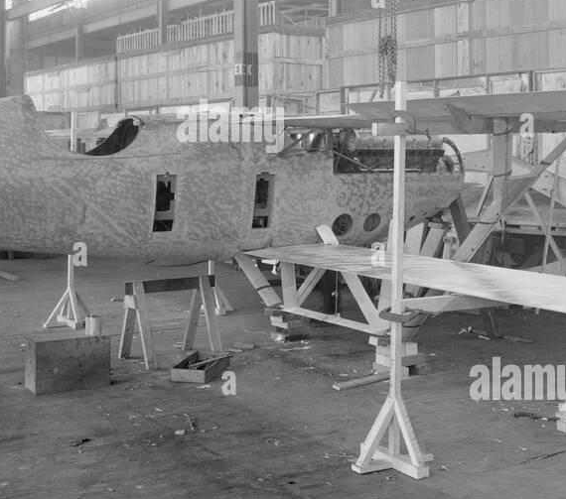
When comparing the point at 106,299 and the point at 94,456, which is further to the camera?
the point at 106,299

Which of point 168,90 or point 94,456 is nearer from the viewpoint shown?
point 94,456

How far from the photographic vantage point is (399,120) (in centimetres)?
472

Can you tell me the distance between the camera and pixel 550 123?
695 centimetres

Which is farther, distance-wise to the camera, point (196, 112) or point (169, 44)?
point (169, 44)

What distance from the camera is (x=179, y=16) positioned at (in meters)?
28.1

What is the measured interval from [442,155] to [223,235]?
3.41 m

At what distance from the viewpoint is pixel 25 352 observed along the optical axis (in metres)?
7.80

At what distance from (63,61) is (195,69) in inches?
879

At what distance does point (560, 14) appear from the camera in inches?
460

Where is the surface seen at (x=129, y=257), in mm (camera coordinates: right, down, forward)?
(-1365, 63, 7085)

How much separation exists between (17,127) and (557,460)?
14.8ft

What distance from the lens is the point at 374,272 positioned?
590cm

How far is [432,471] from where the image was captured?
498 cm

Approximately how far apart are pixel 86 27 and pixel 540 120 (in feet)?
95.4

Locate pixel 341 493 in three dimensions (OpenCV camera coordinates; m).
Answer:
(0.31, 1.33, 4.61)

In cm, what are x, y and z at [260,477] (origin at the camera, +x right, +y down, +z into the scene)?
(-14, 131, 482)

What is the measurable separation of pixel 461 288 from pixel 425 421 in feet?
4.32

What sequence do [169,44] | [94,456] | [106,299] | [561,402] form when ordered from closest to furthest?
[94,456] → [561,402] → [106,299] → [169,44]

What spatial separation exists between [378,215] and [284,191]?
53.0 inches

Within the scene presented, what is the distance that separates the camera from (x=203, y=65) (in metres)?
20.0

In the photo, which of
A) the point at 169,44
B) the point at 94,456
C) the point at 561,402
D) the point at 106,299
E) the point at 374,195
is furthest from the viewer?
the point at 169,44

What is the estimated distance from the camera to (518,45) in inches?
482
